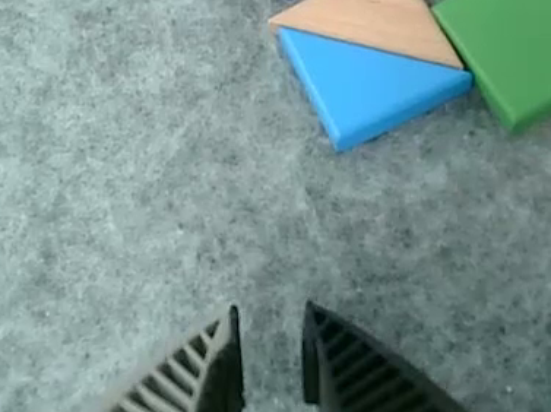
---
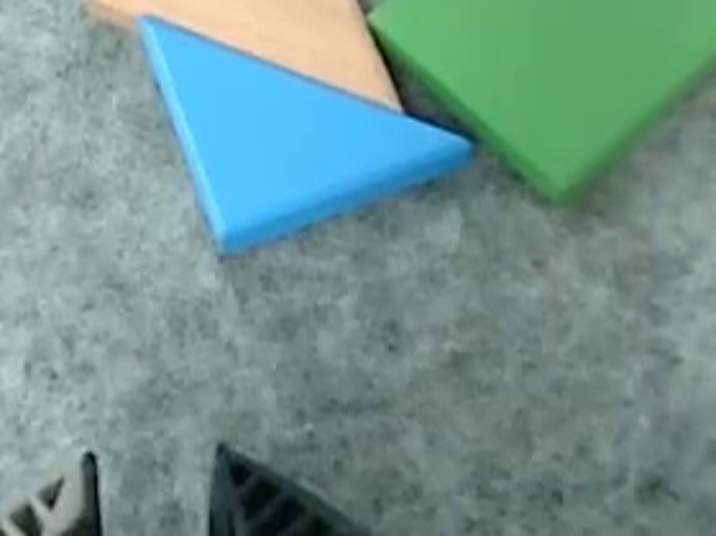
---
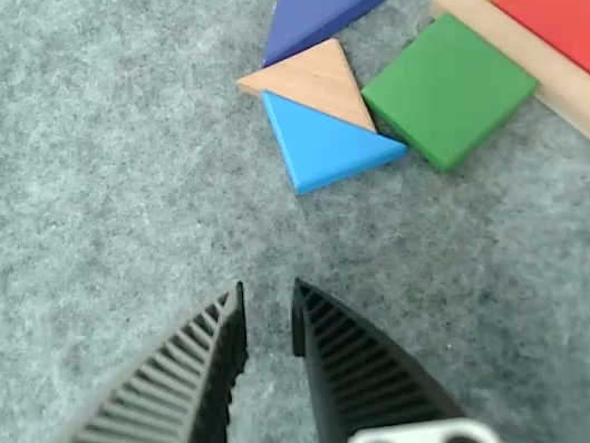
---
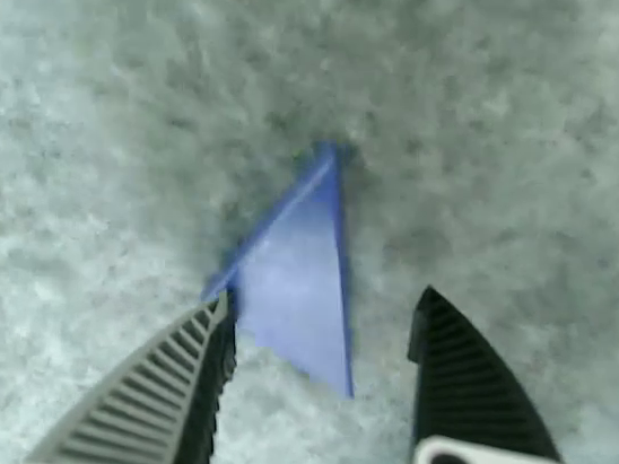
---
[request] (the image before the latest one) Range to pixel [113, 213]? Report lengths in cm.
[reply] 16.3
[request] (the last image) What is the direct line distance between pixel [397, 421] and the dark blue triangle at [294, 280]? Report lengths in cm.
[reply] 6.7
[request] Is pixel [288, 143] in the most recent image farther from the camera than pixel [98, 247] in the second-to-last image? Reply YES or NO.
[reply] NO
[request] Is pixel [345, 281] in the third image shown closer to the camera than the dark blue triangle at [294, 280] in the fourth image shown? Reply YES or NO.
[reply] NO
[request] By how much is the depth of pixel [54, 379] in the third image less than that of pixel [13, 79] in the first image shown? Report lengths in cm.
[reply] 2.6
